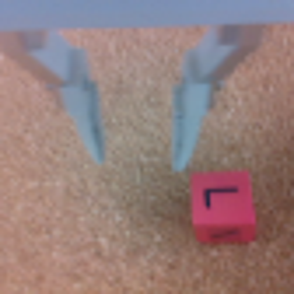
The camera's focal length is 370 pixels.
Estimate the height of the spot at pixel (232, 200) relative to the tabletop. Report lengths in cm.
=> 3.7 cm
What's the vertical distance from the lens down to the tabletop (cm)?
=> 24.2 cm
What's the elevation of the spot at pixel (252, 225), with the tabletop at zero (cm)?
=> 3.4 cm
